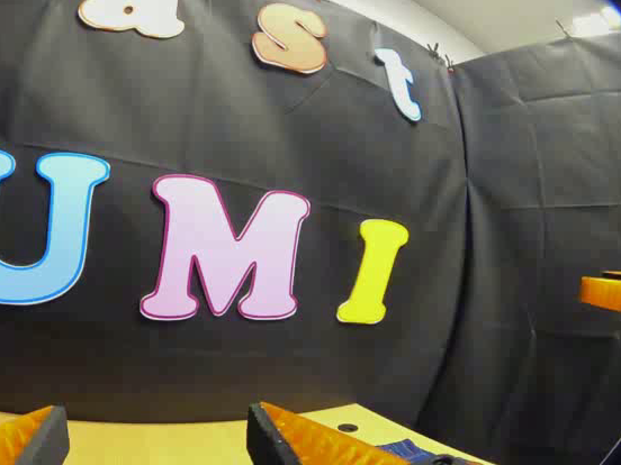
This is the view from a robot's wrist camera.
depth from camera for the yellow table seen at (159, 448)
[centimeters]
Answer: Estimated at 57.7 cm.
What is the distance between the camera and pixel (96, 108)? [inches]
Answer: Around 20.8 in.
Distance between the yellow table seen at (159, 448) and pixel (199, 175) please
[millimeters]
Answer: Roughly 647 mm in a straight line.
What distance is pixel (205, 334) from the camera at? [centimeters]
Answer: 68.3 cm or so.
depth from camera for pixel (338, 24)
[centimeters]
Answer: Approximately 85.7 cm.
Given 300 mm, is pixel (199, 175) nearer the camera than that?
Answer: No
